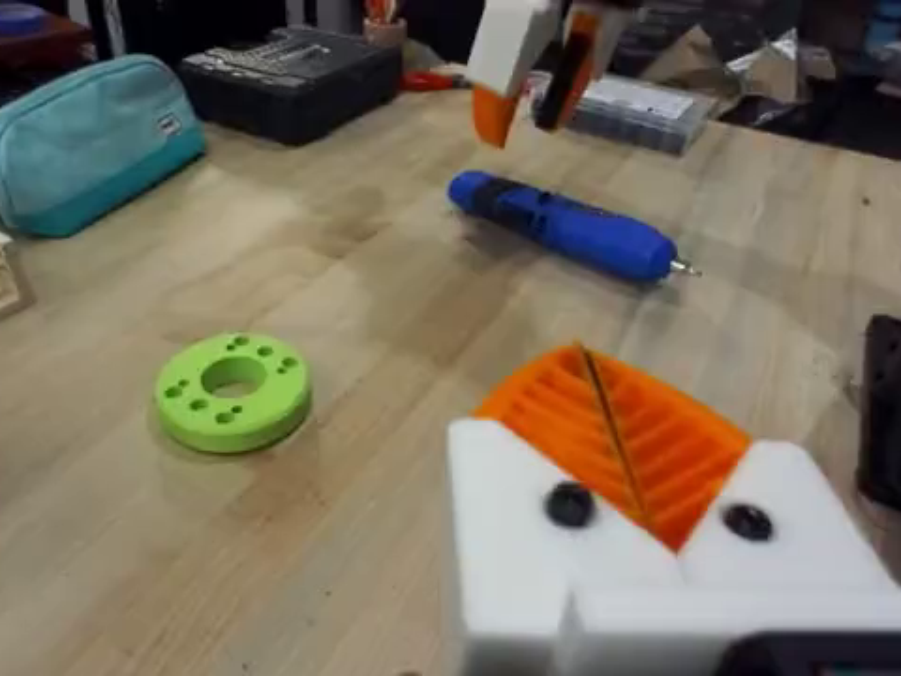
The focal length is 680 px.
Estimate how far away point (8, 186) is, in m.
0.514
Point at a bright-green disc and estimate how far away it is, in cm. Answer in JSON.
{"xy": [231, 385], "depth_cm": 42.2}
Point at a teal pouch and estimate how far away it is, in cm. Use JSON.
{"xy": [91, 139], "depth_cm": 56.9}
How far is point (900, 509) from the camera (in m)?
0.376
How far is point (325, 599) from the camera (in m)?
0.315
